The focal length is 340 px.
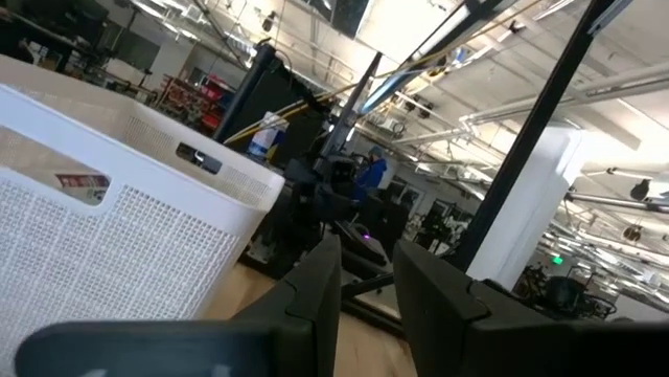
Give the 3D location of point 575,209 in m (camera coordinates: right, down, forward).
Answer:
(3.307, 0.248, 4.658)

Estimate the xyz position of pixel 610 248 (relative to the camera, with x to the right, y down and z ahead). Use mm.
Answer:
(3722, 769, 4553)

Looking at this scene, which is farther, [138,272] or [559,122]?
[559,122]

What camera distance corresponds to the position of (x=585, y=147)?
3331 millimetres

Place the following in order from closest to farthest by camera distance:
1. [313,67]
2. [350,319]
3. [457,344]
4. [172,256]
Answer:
[457,344]
[172,256]
[350,319]
[313,67]

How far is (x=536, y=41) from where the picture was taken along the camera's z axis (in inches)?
121.92

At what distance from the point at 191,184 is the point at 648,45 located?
142.70 inches

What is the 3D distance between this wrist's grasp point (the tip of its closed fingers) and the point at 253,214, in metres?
0.154

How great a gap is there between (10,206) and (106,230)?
63 millimetres

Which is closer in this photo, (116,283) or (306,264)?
(306,264)

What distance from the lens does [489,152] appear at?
468.9 centimetres

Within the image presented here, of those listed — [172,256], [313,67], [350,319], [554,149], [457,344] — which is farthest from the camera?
[313,67]

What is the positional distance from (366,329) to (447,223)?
4257mm

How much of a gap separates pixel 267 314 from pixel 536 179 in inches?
152.28

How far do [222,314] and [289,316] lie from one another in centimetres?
39.7

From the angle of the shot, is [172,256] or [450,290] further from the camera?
[172,256]

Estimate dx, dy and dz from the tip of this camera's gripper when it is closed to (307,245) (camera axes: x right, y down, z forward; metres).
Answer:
(-0.068, 0.086, 0.559)

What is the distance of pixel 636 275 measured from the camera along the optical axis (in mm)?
4344

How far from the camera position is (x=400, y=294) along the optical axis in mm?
96

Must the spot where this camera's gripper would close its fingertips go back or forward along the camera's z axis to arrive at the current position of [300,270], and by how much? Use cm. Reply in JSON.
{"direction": "back", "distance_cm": 2.9}

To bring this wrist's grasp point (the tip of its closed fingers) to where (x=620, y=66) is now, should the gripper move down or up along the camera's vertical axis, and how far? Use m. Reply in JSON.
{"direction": "up", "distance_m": 1.106}

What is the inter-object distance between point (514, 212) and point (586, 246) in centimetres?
215.0

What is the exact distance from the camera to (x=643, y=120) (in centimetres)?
326.1

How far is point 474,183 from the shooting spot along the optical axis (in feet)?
15.585

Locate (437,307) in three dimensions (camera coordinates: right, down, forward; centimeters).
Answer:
(2.1, 2.4, 7.1)

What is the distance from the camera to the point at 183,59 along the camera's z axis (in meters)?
4.290

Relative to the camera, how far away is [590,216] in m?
4.668
